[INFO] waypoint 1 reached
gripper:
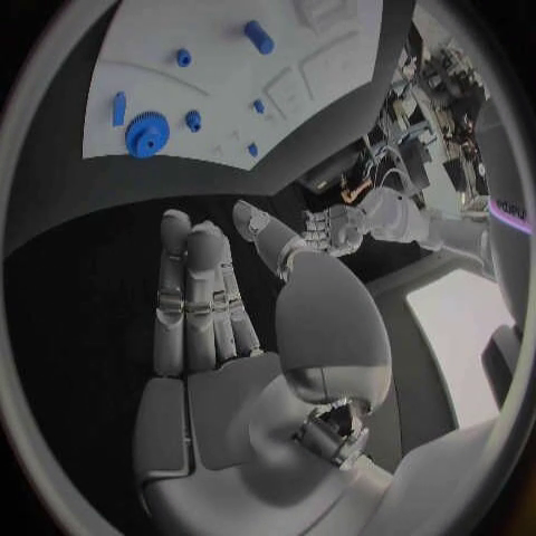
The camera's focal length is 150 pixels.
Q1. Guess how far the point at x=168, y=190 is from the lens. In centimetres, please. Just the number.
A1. 28.0

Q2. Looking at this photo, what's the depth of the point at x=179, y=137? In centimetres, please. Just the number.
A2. 17.9

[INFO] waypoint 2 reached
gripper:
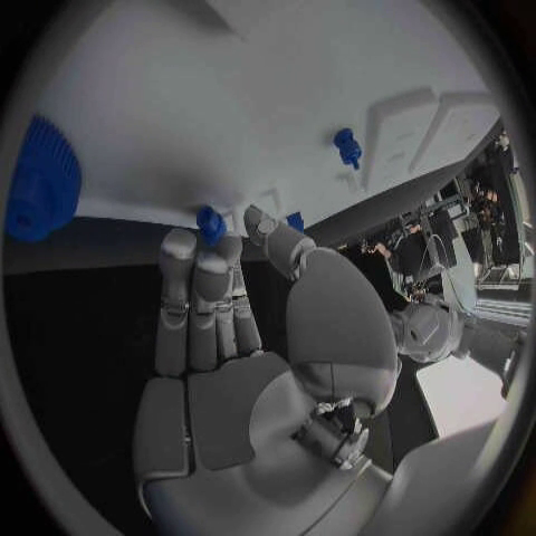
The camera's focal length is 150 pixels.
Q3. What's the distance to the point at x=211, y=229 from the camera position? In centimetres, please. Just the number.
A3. 10.2

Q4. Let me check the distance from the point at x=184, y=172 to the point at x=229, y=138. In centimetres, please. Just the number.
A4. 3.1

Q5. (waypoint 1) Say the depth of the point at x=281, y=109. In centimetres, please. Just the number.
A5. 22.5

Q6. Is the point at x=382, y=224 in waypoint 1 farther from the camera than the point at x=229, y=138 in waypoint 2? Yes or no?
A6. Yes

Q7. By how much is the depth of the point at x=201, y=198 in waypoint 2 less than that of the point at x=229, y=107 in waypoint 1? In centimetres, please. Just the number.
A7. 7.9

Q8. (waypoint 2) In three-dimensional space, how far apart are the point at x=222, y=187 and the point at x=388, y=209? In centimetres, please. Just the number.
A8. 42.4

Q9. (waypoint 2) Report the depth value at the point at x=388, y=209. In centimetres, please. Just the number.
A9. 30.6

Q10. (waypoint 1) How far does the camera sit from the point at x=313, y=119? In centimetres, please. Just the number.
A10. 30.8

